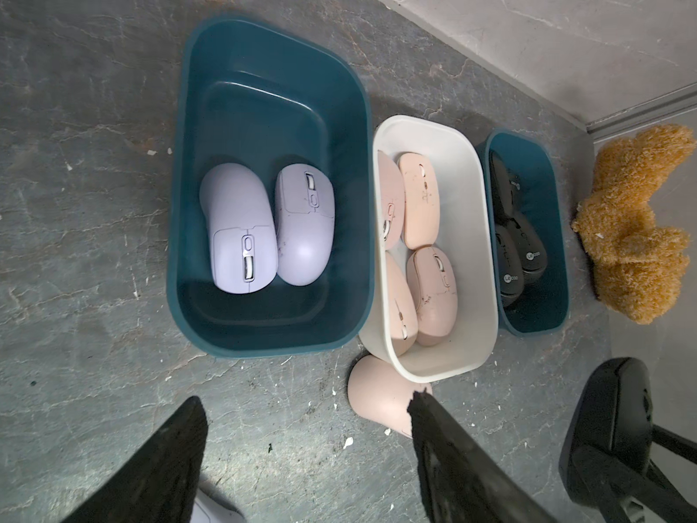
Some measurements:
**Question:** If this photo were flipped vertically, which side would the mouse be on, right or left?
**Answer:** Left

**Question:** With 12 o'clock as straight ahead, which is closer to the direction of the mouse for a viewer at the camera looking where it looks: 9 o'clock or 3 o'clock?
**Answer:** 9 o'clock

